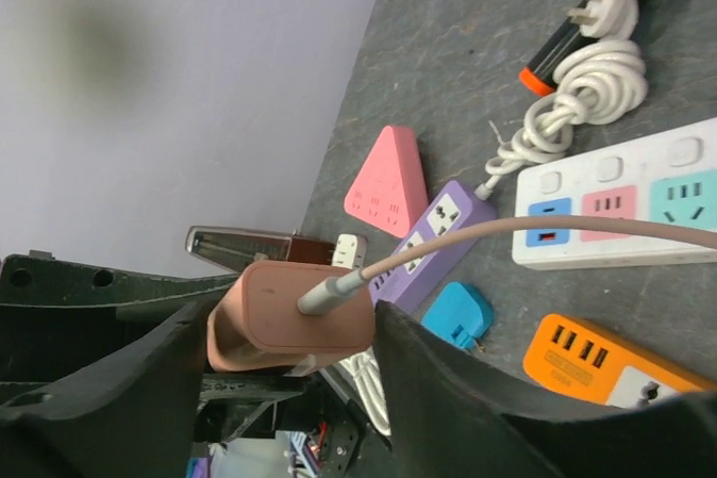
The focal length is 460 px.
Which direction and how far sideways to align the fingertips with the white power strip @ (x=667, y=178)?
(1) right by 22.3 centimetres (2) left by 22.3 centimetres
1

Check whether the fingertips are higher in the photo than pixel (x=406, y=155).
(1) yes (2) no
2

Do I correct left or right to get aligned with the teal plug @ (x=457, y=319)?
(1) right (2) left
1

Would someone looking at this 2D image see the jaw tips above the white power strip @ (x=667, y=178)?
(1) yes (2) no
2

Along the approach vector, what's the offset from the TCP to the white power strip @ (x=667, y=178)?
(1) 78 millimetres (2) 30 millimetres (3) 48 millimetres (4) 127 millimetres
4

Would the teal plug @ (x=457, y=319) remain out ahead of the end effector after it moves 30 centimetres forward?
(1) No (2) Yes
1

